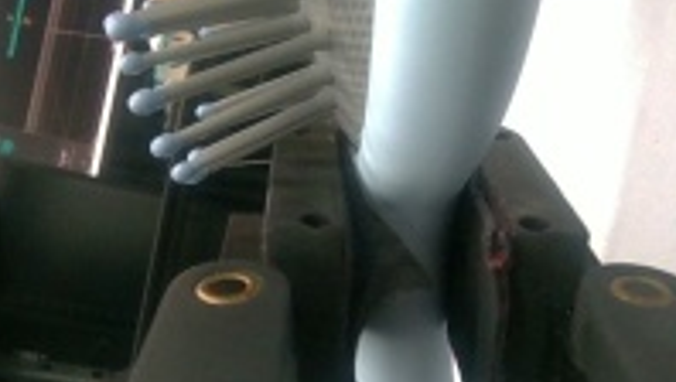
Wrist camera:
1. I want to know how far the bristles seen at (213,22) is from the camera.
13.1 centimeters.
2. what is distance between the bristles seen at (213,22) and the surface at (442,165)
5.8 centimeters.
3. Distance of the surface at (278,342) from the lens?
7.2 centimeters.
